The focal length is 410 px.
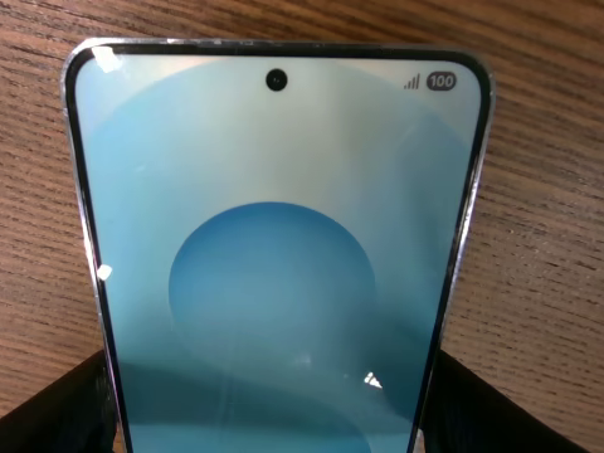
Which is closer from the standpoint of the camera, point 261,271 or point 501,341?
point 261,271

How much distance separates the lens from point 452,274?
3.05 inches

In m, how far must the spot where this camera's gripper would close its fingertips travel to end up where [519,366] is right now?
0.060

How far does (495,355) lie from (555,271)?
0.024 metres

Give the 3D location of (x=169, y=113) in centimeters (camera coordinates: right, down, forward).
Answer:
(-2.1, -1.8, 6.3)

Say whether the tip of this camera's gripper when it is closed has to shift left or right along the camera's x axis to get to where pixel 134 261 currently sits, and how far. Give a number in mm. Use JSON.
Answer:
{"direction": "left", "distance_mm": 23}

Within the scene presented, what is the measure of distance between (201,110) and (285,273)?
3.2 centimetres

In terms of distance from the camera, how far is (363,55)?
6.2cm

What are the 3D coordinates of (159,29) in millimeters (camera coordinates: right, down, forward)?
(-25, -34, 69)

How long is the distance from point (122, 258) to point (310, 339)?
0.125ft

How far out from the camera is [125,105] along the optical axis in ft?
0.203

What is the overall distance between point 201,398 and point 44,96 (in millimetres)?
66

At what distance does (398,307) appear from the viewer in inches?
3.07

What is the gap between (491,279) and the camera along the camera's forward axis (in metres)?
0.091

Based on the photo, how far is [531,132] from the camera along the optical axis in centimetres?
8.0

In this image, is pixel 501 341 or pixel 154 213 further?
pixel 501 341

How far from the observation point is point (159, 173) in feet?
0.217

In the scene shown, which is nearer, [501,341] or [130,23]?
[130,23]

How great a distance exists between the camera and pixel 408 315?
0.258 feet

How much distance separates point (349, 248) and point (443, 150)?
0.89 inches

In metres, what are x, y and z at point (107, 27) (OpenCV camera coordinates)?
(-0.033, -0.034, 0.068)

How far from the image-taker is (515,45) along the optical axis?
0.241ft

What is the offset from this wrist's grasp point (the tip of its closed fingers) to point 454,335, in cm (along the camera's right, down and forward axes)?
(4.3, -0.9, 0.2)

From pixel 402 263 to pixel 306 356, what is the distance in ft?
0.086
